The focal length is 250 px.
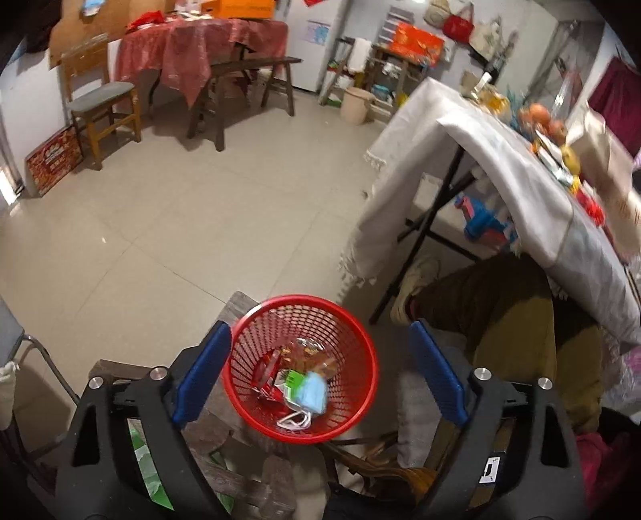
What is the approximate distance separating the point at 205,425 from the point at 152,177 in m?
1.193

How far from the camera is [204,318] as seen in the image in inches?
27.34

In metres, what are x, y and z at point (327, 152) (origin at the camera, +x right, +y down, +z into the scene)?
(0.041, -0.650, 1.450)

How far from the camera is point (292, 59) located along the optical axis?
137.4 centimetres

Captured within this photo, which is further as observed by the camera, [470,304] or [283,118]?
[283,118]

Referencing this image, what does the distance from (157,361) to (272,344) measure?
471 millimetres

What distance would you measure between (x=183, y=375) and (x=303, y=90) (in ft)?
9.212

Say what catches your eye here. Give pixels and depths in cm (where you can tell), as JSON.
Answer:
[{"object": "red-clothed table", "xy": [200, 44]}, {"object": "wooden chair", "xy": [100, 96]}, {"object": "red basket", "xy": [301, 368], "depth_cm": 37.5}]

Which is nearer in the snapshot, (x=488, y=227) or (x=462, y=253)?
(x=462, y=253)

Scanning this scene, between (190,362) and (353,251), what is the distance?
1.506 ft

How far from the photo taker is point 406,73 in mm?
1605

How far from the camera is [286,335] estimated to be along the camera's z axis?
1.276 ft

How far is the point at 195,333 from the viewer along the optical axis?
0.658m

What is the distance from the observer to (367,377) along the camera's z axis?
1.017 feet

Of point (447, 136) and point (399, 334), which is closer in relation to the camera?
point (447, 136)

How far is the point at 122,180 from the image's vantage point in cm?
93.0

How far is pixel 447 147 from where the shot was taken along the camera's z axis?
20.6 cm

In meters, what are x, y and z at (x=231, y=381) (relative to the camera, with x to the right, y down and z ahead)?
(-0.109, 0.153, 0.259)
